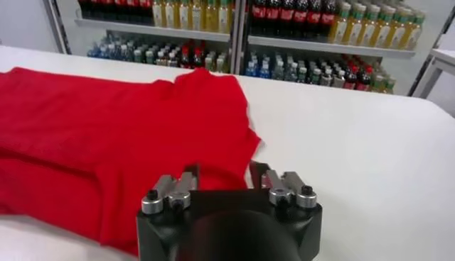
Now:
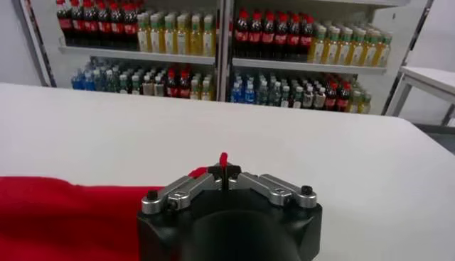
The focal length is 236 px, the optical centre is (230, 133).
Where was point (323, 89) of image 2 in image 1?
[343, 72]
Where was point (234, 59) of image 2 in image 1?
[250, 36]
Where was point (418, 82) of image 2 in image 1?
[450, 66]
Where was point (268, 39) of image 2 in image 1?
[287, 16]
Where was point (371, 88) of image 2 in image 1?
[395, 73]
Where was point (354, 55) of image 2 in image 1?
[379, 36]
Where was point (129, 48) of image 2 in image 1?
[144, 23]
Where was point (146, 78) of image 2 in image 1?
[159, 54]
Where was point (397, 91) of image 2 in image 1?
[425, 77]
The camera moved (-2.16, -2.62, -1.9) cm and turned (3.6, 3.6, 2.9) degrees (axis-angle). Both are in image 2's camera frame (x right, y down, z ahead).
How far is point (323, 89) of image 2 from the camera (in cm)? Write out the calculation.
Same point in image 1: (343, 72)
Lens distortion: small
With the camera's turn undone = (343, 72) rotated by (-3.6, -3.6, -2.9) degrees = (321, 84)
Shift in y = 84 - 89 = -5 px, too small to triangulate
Depth by eye ~ 141.0 cm
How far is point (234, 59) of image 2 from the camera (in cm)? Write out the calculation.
Same point in image 1: (250, 36)
Lens distortion: small
With the camera's turn undone = (250, 36) rotated by (-3.6, -3.6, -2.9) degrees = (230, 53)
Shift in y = 53 - 59 = -6 px, too small to triangulate
Depth by eye ~ 129.6 cm
